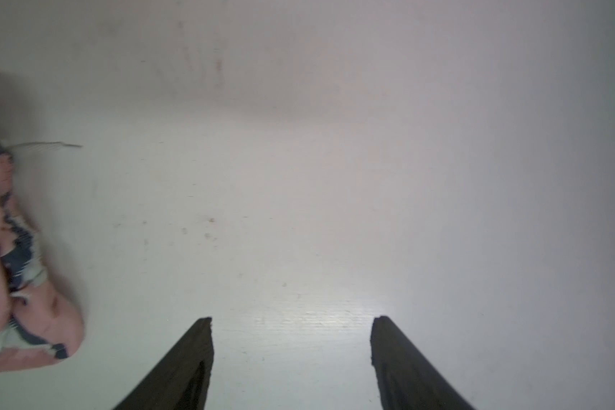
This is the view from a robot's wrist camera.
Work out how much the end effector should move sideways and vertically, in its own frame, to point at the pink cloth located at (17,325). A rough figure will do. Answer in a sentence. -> The alignment correction needed for the pink cloth located at (17,325) in the end effector's frame is 23 centimetres left and 9 centimetres down.
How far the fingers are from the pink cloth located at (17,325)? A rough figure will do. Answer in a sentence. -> From the fingertips, the distance to the pink cloth located at (17,325) comes to 25 centimetres.
